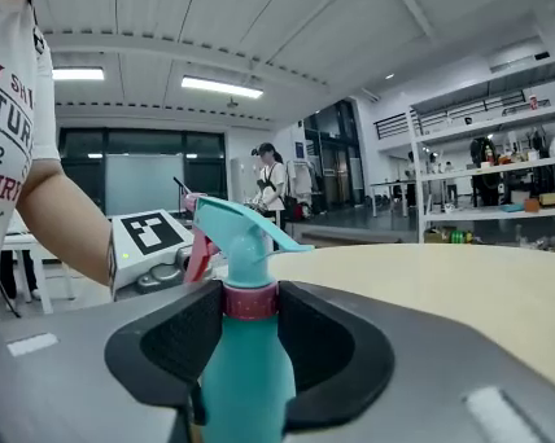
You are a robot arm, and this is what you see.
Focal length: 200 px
Which sits further from the lens, the spot at (305,154) or the spot at (189,169)? Format: JSON
Answer: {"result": "spot at (305,154)"}
Tell me how far into the scene the spot at (245,135) sits, measured from the camera. Use cm. Format: JSON
Answer: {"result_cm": 425}
Tell me the distance between the camera and the spot at (114,112). Use cm. Format: JSON
Answer: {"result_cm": 255}
How much is the distance from the spot at (245,135) to the spot at (182,68)? Use cm. Format: JSON
Answer: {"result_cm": 231}
Tell which is farther away: the spot at (302,40) or the spot at (125,194). Format: JSON
Answer: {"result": "spot at (125,194)"}
